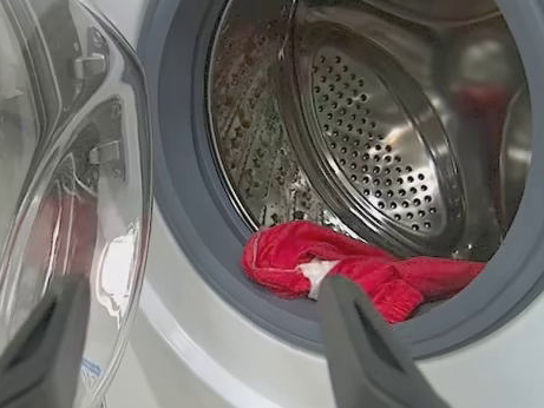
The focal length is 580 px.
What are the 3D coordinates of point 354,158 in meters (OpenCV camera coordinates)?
(0.108, -0.062, 0.826)

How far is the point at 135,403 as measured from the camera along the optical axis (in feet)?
2.001

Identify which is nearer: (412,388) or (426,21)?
(412,388)

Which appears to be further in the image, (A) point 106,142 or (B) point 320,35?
(B) point 320,35

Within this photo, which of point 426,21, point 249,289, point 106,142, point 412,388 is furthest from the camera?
point 426,21

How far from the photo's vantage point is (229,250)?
519 mm

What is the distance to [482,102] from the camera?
0.703 m

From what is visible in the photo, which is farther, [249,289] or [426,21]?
[426,21]

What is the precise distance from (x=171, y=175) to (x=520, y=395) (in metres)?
0.305

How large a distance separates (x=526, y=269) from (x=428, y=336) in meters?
0.080

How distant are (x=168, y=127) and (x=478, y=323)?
28.3 centimetres

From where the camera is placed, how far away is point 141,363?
1.889 feet

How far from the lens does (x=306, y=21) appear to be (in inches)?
31.42

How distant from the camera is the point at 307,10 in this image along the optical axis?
789mm

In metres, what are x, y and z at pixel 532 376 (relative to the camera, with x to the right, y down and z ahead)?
(0.154, 0.104, 0.364)

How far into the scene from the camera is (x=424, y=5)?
70.8 cm

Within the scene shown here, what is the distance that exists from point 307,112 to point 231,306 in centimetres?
42.3

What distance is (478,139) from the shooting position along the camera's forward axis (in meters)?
0.715

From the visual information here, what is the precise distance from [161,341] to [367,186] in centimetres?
39.9

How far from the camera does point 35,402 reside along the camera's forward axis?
75 mm

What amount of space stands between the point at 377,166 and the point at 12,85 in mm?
604

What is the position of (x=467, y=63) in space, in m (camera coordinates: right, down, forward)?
(0.216, -0.158, 0.702)

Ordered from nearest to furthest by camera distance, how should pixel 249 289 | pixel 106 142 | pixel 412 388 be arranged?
pixel 412 388 → pixel 106 142 → pixel 249 289
